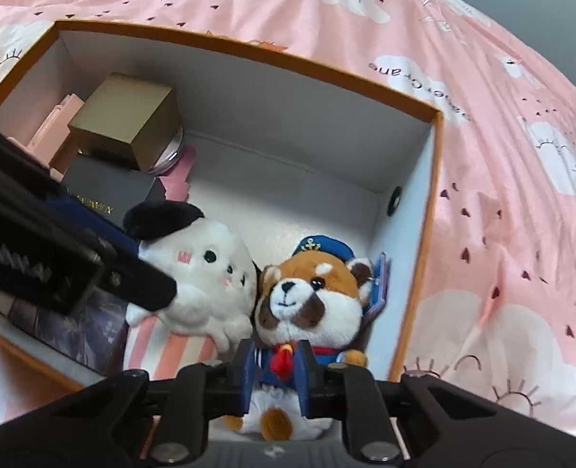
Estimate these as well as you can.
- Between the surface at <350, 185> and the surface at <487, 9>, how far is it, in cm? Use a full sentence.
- The straight-line distance between the surface at <487, 9> and the surface at <350, 185> is 170.1 cm.
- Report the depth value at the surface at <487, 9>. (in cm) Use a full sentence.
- The depth at the surface at <487, 9> is 127.8 cm.
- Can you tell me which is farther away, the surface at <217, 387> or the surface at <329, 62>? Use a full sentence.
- Of the surface at <217, 387> and the surface at <329, 62>, the more remote from the camera is the surface at <329, 62>.
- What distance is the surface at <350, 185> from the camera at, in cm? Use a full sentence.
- The depth at the surface at <350, 185> is 29.3 cm.
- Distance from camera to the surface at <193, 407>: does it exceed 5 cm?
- Yes.
